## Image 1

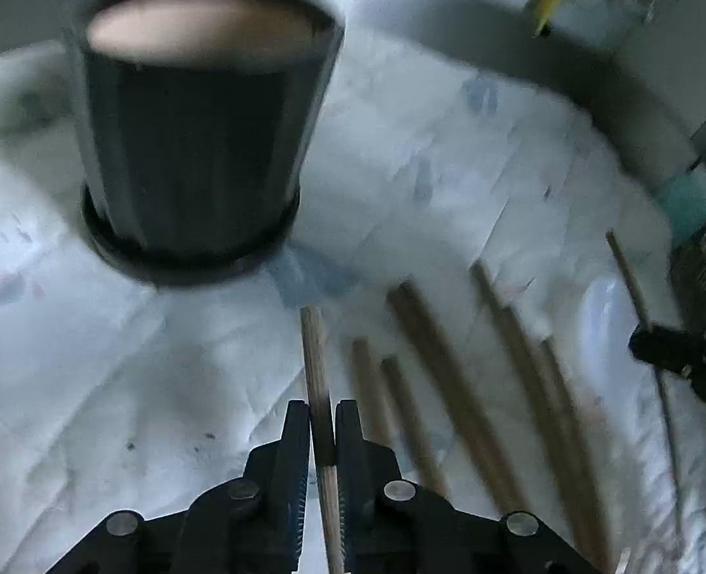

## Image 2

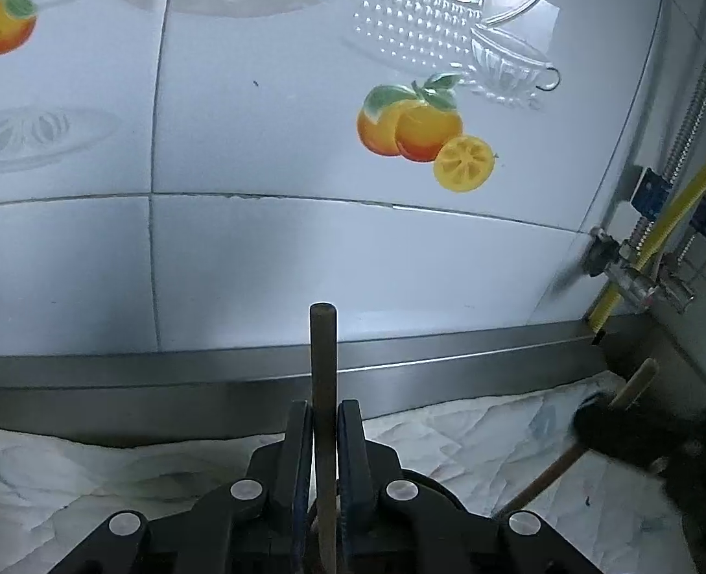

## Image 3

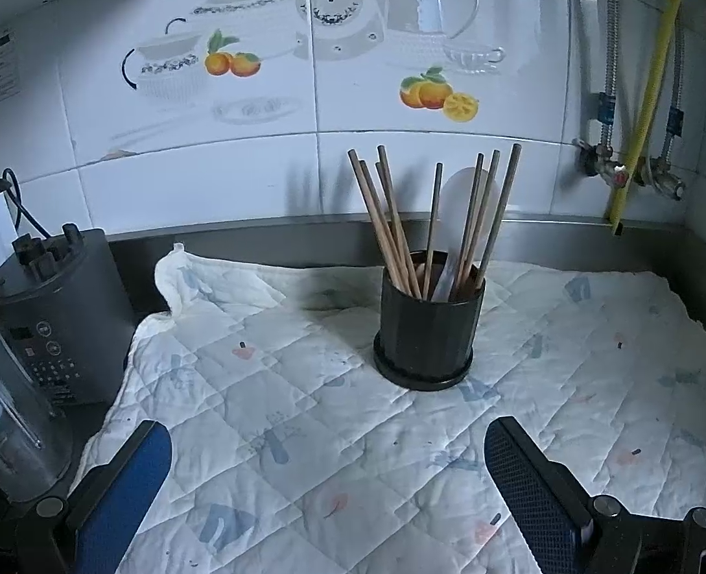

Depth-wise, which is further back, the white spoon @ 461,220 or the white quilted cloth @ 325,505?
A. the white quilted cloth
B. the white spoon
B.
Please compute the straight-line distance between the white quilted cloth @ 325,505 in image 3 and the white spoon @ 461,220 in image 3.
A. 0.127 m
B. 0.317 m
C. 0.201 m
B.
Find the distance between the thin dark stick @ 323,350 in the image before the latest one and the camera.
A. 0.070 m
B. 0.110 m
B.
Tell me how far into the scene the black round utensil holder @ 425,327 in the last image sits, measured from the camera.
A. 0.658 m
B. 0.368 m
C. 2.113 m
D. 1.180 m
B.
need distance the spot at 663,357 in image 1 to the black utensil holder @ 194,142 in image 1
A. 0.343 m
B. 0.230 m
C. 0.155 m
B.
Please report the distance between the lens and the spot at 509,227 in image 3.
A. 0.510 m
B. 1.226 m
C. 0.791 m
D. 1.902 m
A.
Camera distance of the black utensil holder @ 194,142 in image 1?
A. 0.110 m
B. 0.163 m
A.
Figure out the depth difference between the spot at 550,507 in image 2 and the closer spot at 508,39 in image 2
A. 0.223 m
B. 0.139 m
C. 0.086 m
B.
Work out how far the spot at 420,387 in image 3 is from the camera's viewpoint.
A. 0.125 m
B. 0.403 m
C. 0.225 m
B.
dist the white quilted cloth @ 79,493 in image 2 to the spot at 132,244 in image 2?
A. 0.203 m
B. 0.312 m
A.
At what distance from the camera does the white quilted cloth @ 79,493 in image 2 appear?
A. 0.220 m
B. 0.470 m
A.
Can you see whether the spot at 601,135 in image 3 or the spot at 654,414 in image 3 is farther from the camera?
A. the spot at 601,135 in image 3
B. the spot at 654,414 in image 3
A.
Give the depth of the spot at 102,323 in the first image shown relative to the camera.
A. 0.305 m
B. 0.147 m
B.
